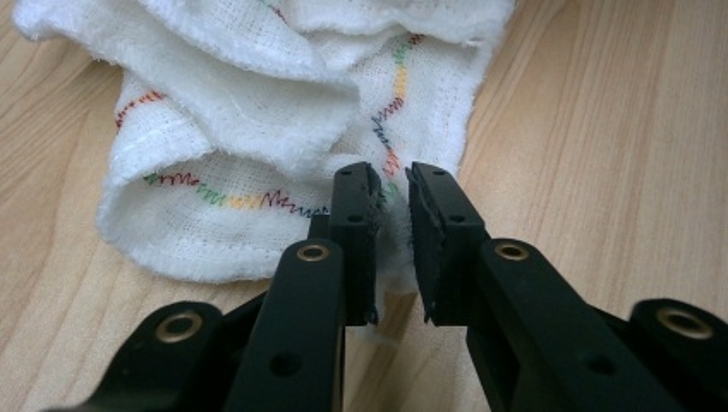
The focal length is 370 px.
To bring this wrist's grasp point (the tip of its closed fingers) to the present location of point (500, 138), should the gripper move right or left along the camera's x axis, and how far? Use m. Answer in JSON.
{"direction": "right", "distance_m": 0.042}

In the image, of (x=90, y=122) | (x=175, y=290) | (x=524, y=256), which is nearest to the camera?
(x=524, y=256)

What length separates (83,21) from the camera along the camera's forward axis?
0.098 metres

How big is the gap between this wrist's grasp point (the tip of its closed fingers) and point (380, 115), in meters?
0.024

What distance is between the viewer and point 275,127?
0.314 ft

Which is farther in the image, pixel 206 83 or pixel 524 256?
pixel 206 83

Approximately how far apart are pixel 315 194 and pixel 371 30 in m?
0.060

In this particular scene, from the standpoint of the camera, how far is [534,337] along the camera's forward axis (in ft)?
0.171

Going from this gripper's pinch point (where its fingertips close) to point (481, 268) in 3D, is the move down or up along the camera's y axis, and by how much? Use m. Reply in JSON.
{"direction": "down", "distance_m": 0.016}

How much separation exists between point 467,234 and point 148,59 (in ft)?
0.305

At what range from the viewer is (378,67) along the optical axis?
4.78 inches

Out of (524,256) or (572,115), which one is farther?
(572,115)

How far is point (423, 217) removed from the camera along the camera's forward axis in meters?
0.086

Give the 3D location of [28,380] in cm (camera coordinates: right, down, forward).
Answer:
(-8.4, 4.4, 9.3)

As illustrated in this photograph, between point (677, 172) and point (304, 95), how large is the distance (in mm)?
125

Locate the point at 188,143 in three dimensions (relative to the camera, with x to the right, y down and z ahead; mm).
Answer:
(-45, -16, 94)

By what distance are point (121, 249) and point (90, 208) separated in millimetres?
29

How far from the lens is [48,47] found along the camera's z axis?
0.132 meters

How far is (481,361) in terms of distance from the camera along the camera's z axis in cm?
7.1

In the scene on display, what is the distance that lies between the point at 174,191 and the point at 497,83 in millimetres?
112

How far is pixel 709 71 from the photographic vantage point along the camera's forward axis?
0.467 feet

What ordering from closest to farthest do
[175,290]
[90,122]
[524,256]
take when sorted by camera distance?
[524,256], [175,290], [90,122]

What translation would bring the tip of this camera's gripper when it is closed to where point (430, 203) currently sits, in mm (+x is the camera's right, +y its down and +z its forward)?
(10, 4, -24)

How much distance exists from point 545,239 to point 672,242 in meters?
0.041

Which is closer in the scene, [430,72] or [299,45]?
[299,45]

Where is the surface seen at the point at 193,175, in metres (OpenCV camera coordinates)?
(-0.045, -0.008, 0.097)

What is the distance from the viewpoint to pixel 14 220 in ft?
0.355
